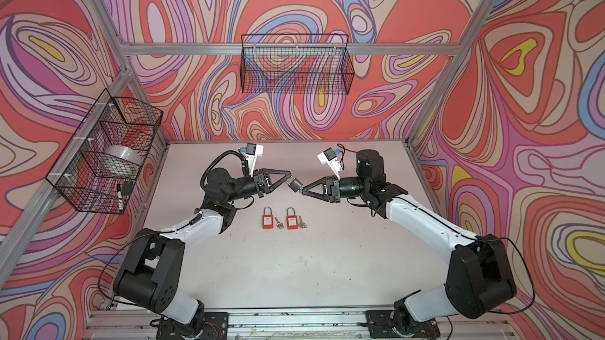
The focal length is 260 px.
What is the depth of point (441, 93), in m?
1.063
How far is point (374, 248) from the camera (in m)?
0.922
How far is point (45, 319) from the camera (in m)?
0.612
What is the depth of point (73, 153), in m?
0.678
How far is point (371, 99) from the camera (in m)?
1.128
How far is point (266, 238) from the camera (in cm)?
92.6
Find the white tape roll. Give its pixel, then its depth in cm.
(125, 154), 74.8 cm
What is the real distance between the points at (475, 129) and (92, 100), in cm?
122.0
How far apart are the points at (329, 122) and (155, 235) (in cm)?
93.7
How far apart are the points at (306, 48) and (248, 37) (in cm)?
21.0
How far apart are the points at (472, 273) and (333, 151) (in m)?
0.402
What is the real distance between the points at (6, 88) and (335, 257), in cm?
96.7
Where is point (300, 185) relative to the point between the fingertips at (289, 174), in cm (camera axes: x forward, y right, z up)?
0.6, 3.1, -3.1
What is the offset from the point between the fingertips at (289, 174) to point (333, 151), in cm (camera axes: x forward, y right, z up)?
-0.9, 12.3, 6.4
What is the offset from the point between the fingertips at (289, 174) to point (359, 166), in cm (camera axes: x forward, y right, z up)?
-5.3, 18.2, 2.2
